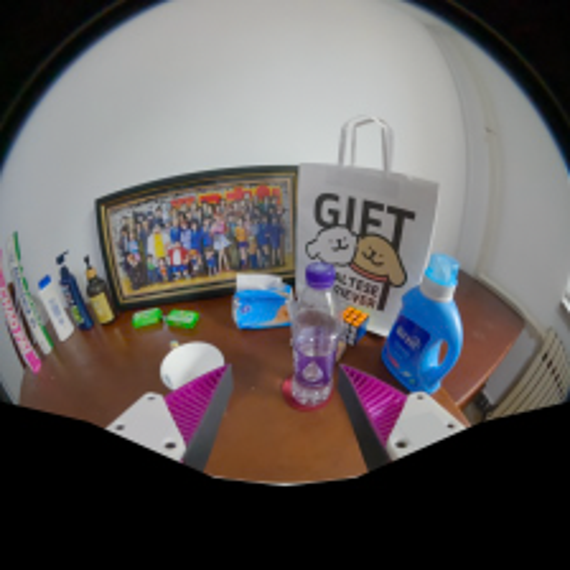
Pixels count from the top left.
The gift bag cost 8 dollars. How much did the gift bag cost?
The gift bag cost 8 dollars.
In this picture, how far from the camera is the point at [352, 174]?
37.4 centimetres.
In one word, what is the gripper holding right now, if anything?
Nothing
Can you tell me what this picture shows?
A gripper with two purple-lined jaws faces a brown table holding a clear bottle with a purple cap, a blue jug, a white gift bag, a framed group picture and various other small items against a white wall.
